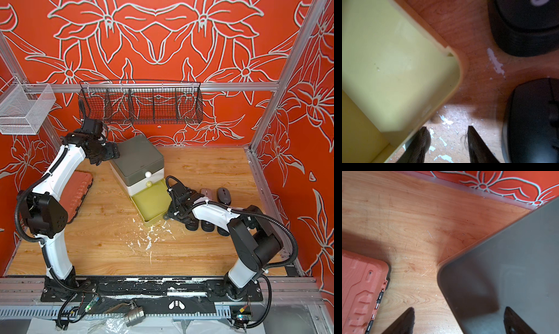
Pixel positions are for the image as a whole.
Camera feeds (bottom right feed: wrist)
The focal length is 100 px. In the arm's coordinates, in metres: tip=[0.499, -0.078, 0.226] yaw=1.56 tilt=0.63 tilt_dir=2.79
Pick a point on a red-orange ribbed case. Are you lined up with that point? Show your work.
Red-orange ribbed case: at (344, 293)
Spot straight below the gripper: (459, 312)
Offset right in the image: about -0.191 m
Offset up in the image: about -0.005 m (as if seen from straight overhead; perspective puts the point's pixel above the landing spot)
Image right, in the arm's axes = (cos(yaw), sin(yaw)) = (cos(1.56), sin(1.56)) = (0.011, 1.000)
Image up, in the arm's axes = (-sin(yaw), cos(yaw)) = (-1.000, 0.011)
Move = offset right * image right + offset up * image up = -0.191 * (0.011, 1.000) + (-0.005) * (-1.000, 0.011) = (0.003, -0.191) m
Target = tip + move = (0.499, -0.078) + (0.003, -0.191) = (0.502, -0.269) m
Distance to move = sqrt(0.003^2 + (-0.191)^2) = 0.191 m
Lined up (within 0.02 m)? 0.191 >= 0.02, so no
